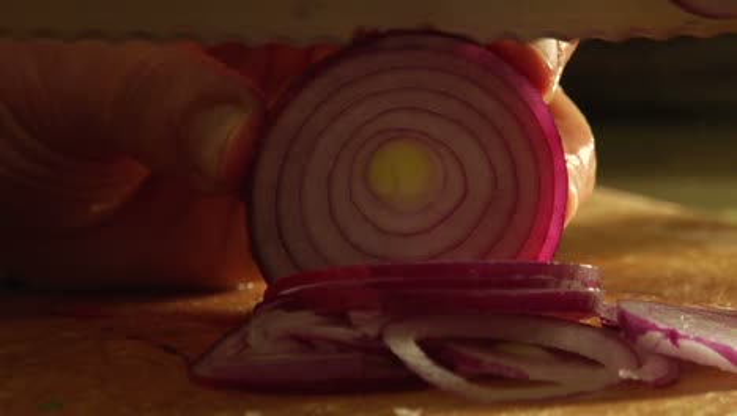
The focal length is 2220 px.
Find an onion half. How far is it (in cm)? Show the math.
Position in the image: (407, 163)
Edge pixels: (252, 182), (558, 141)
Size in pixels = √((558 - 252)² + (182 - 141)²) = 309 px
Physical size ≈ 7.0 cm
Depth = focal length × physical size / size in pixels = 2220 × 7.0 / 309 = 50.3 cm
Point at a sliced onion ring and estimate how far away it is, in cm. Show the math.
Position in the image: (448, 278)
Edge pixels: (268, 287), (596, 274)
Size in pixels = √((596 - 268)² + (287 - 274)²) = 328 px
Physical size ≈ 6.9 cm
Depth = focal length × physical size / size in pixels = 2220 × 6.9 / 328 = 46.7 cm
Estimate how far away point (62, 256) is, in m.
0.561
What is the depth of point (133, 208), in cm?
55.5
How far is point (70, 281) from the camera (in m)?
0.563
